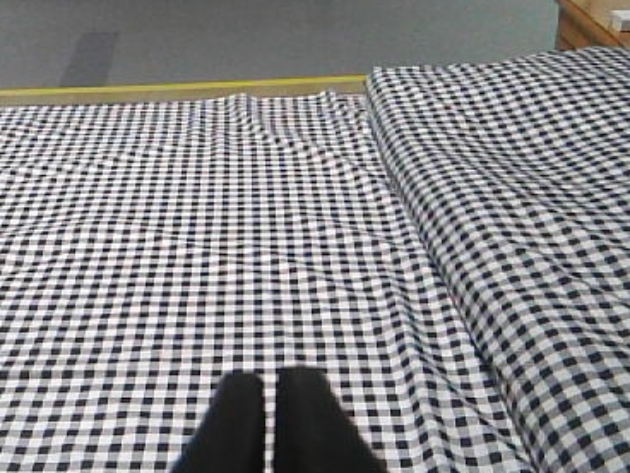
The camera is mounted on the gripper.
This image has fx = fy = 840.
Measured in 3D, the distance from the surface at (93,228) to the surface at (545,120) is 63.9 cm.
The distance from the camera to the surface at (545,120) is 120.5 cm.
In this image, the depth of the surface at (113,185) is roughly 120.1 cm.
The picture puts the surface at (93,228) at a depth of 109.3 cm.
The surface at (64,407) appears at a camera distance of 79.3 cm.
